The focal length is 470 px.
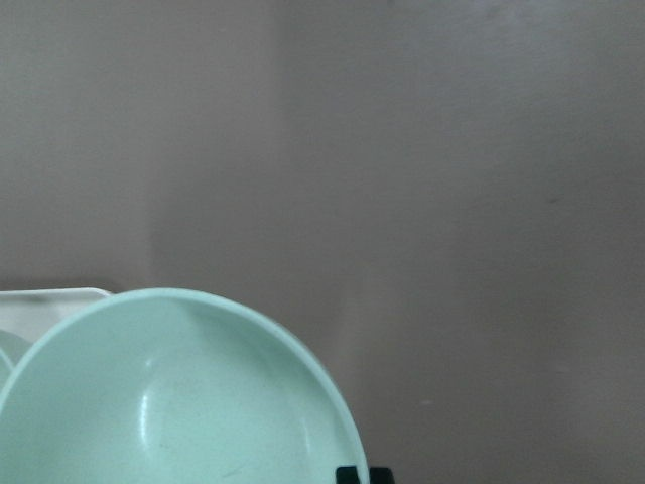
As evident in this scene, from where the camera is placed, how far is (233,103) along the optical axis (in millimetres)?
321

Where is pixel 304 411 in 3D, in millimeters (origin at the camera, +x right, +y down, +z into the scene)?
(-8, 74, 201)

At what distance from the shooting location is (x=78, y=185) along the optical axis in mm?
358

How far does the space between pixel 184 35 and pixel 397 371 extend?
27.4 centimetres

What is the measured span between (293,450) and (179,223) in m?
0.188

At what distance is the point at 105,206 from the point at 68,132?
0.070 m

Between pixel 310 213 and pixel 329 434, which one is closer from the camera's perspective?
pixel 329 434

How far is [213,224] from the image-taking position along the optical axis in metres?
0.321

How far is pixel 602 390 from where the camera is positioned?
24.6 centimetres

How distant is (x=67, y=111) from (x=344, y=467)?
0.337 meters

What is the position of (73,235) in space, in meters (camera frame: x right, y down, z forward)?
(-0.192, -0.004, 0.357)

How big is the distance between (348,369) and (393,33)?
211 mm

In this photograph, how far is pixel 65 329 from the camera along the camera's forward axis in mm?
184

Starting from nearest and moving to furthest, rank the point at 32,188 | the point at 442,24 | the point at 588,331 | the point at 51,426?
the point at 51,426 < the point at 588,331 < the point at 442,24 < the point at 32,188

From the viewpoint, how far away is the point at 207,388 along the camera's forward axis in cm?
20.1

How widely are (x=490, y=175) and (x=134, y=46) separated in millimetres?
273

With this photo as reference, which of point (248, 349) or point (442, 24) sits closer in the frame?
point (248, 349)

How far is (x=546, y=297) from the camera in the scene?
257mm

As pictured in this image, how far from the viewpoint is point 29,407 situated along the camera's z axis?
182mm

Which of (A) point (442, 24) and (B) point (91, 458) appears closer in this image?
(B) point (91, 458)

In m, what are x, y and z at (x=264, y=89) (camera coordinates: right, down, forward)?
(-0.040, -0.102, 0.315)

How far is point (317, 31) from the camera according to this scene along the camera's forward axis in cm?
30.6

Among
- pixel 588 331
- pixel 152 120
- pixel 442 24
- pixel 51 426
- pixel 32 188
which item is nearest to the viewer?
pixel 51 426
